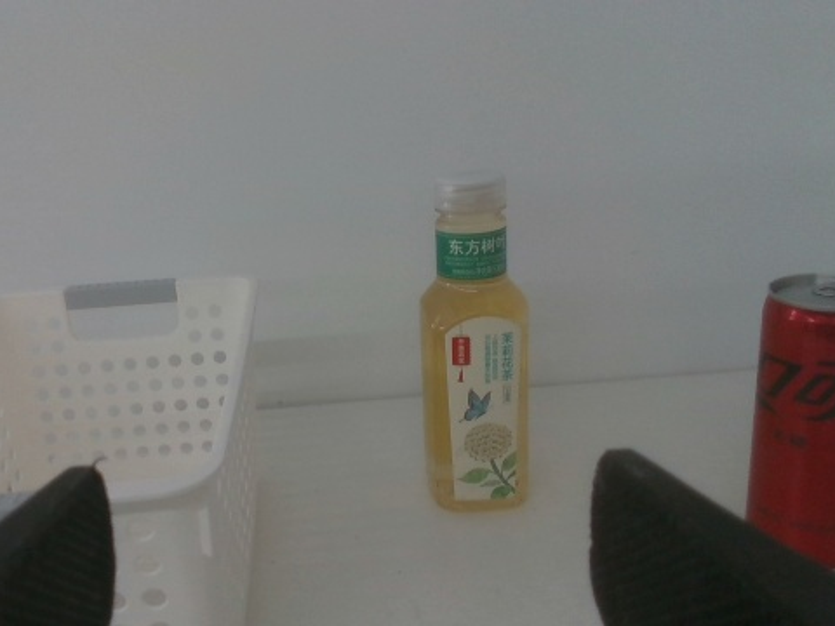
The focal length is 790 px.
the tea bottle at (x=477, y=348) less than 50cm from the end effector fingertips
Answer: yes
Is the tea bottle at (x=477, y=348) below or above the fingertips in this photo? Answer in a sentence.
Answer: In the photo, the tea bottle at (x=477, y=348) is above the fingertips.
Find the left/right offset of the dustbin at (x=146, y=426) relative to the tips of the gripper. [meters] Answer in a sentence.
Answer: The side-to-side move that centers the gripper on the dustbin at (x=146, y=426) is 0.128m to the left.
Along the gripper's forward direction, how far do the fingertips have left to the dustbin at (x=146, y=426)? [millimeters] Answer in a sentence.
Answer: Along the tool axis, the dustbin at (x=146, y=426) sits beyond the tool tip by 379mm.
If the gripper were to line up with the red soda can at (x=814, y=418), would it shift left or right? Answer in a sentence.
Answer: The side of the gripper that the red soda can at (x=814, y=418) is on is the right.
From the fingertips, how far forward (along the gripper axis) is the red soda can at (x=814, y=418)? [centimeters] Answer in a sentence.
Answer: To be level with the red soda can at (x=814, y=418), the gripper must still advance 22.9cm.
